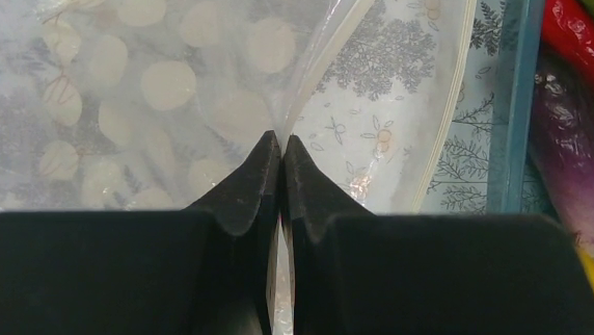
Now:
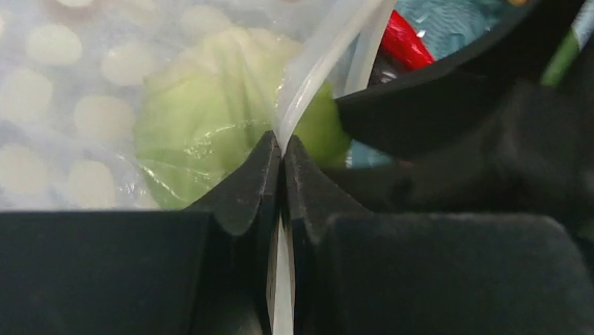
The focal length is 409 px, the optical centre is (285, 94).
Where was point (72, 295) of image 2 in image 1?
on the gripper
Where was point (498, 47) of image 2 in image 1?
moved
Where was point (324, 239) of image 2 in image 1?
on the gripper
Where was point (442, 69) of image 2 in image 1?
moved
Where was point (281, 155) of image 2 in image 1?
on the gripper
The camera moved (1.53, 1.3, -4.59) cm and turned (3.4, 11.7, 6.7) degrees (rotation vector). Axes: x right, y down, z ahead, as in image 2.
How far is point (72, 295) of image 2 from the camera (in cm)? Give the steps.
Match in image 1: it moves with the camera, so can't triangulate
Depth by eye ≈ 3.0 cm
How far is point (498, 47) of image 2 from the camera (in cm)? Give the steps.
Match in image 1: it moved, so can't triangulate
Depth by eye ≈ 13.1 cm
